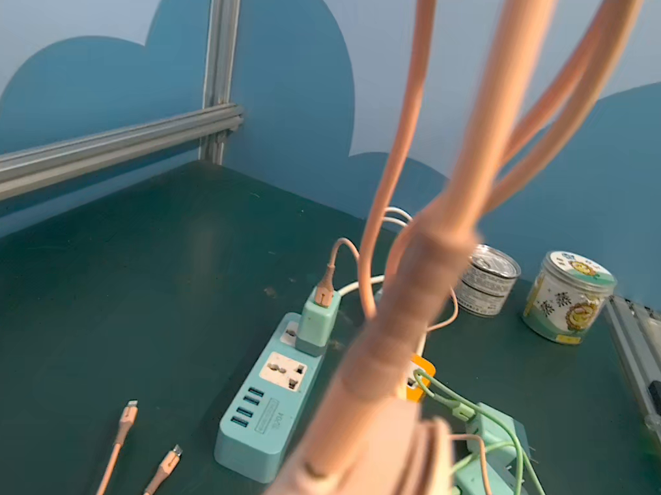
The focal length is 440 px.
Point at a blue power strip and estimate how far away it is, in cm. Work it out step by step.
Position in the image: (258, 420)
Edges: (242, 383), (302, 408)
Span in the image = √((302 − 242)² + (408 − 383)²) = 65 px
Real span ≈ 4.9 cm
Distance = focal length × real span / span in the image = 440 × 4.9 / 65 = 33.2 cm
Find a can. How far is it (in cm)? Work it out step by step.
Position in the image: (574, 285)
Edges: (552, 340), (585, 258)
Span in the image = √((585 − 552)² + (340 − 258)²) = 88 px
Real span ≈ 10.6 cm
Distance = focal length × real span / span in the image = 440 × 10.6 / 88 = 53.0 cm
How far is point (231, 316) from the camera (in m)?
0.447
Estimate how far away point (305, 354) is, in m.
0.382
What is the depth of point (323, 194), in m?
0.779
